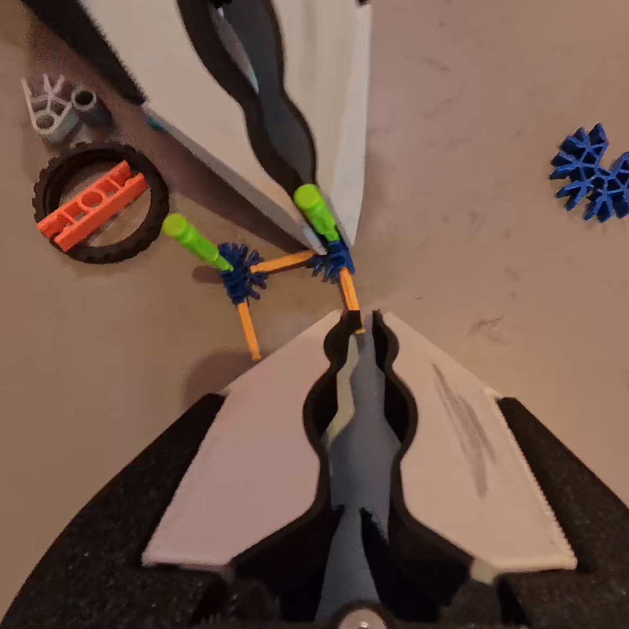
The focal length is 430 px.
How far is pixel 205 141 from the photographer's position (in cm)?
12.7

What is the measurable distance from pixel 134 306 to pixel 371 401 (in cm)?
9.1

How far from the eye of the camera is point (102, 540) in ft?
0.219

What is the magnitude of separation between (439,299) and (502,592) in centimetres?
11.5

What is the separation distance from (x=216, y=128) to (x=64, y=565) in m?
0.105

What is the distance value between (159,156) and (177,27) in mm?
71

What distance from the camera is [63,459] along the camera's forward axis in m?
0.154

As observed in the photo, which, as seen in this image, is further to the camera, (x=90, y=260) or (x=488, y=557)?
(x=90, y=260)

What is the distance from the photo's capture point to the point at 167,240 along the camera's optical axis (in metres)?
0.171

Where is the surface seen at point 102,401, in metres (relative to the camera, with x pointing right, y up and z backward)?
(-0.072, -0.032, -0.158)

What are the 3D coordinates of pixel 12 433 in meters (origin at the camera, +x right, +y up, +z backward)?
(-0.101, -0.043, -0.157)

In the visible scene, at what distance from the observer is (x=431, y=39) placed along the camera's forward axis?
0.185m

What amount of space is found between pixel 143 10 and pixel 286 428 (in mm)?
100

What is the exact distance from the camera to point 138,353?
0.529 feet

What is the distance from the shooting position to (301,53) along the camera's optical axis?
113 mm

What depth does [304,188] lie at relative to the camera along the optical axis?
0.122 m

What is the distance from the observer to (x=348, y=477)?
144mm

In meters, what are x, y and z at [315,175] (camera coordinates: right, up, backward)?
(0.002, 0.038, -0.129)

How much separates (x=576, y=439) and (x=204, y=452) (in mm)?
131
